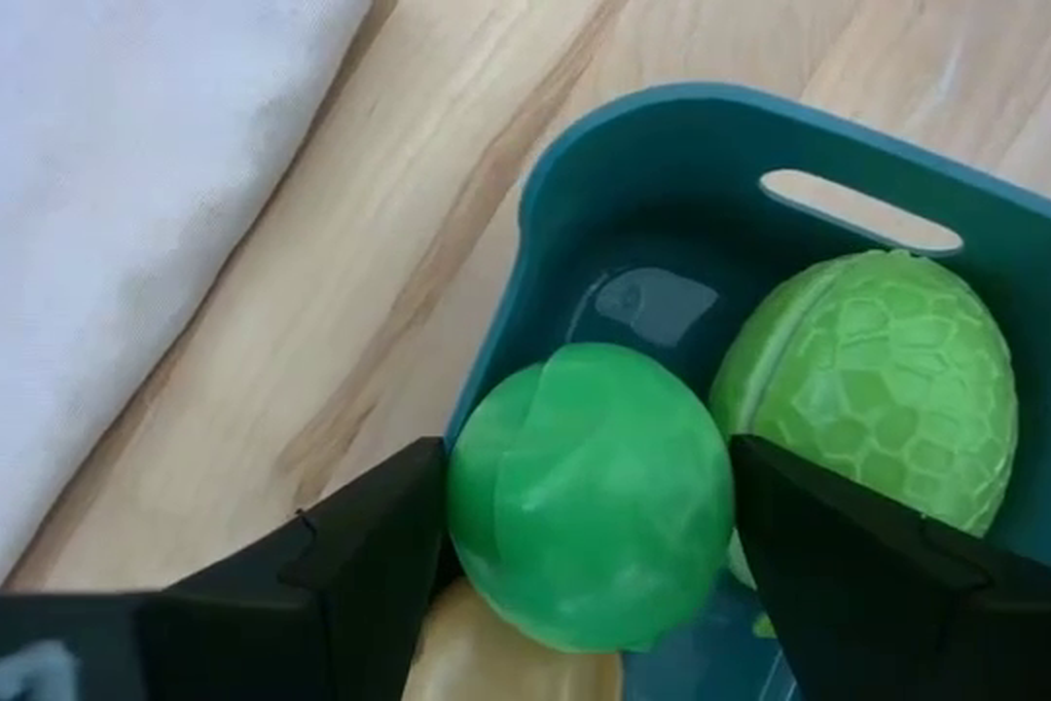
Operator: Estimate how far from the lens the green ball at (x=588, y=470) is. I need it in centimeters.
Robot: 7.9 cm
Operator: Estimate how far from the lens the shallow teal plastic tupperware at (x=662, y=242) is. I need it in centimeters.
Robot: 13.2 cm
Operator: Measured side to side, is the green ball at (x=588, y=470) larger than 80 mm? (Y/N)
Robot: N
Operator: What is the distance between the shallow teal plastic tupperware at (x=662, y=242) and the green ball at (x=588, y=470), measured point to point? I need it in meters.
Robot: 0.069 m
